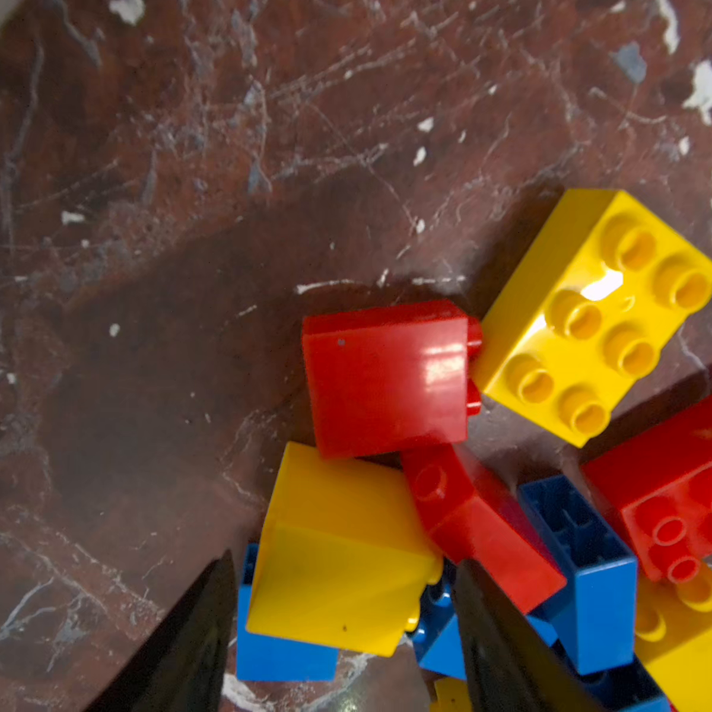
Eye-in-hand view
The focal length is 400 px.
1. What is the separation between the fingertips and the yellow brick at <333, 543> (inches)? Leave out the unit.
0.5
